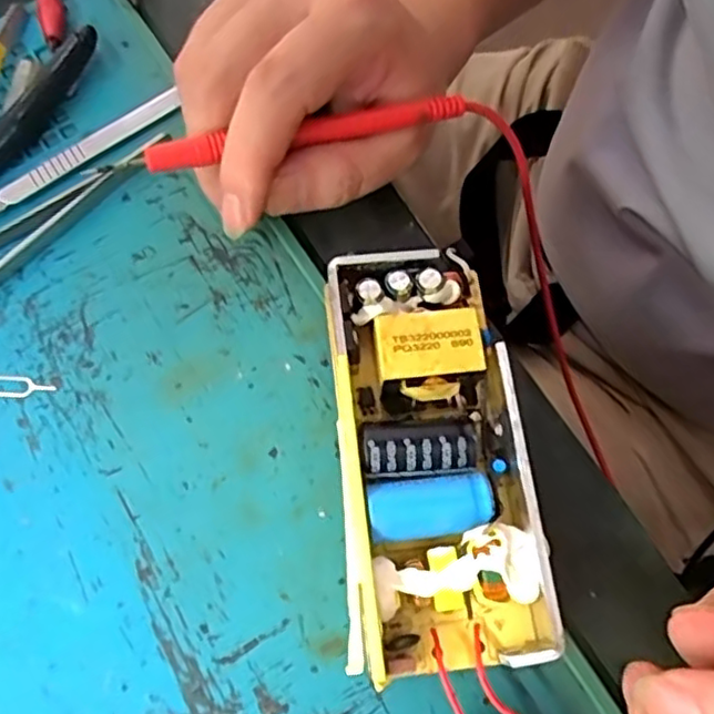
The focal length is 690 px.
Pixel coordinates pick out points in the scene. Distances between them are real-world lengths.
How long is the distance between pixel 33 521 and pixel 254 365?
0.302 ft

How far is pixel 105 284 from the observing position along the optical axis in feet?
0.849

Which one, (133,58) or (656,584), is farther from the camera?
(133,58)

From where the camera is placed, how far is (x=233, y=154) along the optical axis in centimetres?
21.4

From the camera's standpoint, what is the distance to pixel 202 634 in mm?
219

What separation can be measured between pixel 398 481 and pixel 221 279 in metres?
0.104

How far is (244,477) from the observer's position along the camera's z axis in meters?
0.236

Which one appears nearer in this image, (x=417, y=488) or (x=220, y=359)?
(x=417, y=488)

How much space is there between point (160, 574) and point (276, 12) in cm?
18.6

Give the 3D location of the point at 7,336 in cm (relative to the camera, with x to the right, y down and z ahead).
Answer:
(-12.9, -0.7, 25.3)

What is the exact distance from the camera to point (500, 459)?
0.219 m

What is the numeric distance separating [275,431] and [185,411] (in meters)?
0.033

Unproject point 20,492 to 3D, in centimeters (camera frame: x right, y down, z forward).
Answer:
(-11.6, 4.7, 23.5)

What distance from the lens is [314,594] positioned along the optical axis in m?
0.223

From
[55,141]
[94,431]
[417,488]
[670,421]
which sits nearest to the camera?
[417,488]

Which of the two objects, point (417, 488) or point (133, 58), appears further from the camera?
point (133, 58)

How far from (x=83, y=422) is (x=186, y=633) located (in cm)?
8.1

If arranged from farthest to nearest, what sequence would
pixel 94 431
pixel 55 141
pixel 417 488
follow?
pixel 55 141 → pixel 94 431 → pixel 417 488

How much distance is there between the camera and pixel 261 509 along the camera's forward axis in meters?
0.233

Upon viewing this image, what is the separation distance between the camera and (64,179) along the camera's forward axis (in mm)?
268

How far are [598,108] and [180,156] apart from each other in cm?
27.3

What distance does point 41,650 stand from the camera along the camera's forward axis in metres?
0.219

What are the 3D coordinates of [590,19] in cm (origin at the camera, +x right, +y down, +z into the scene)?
(19.1, -27.5, 57.2)
